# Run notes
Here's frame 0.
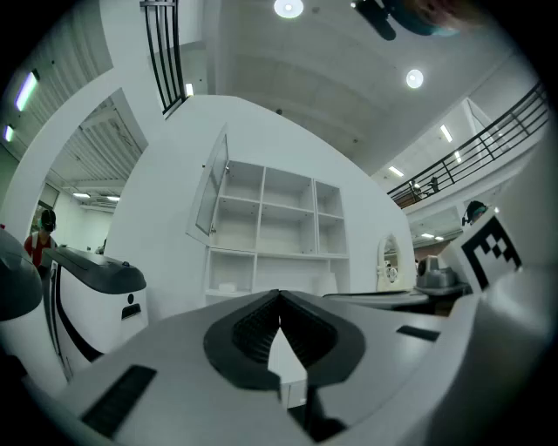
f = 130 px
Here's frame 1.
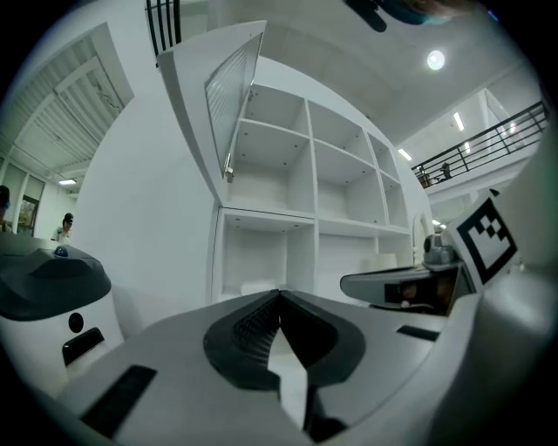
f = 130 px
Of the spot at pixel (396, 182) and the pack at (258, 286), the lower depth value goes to the pack at (258, 286).
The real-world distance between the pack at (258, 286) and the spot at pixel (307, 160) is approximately 46.6 cm.
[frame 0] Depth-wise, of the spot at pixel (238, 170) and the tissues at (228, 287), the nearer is the tissues at (228, 287).
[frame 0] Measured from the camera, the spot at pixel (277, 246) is 104.7 cm away.
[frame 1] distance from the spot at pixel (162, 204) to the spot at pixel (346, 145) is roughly 113.1 cm
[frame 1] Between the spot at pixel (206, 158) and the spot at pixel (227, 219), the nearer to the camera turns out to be the spot at pixel (206, 158).
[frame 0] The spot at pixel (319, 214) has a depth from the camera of 97.3 cm.
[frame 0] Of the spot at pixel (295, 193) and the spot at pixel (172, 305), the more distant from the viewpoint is the spot at pixel (295, 193).
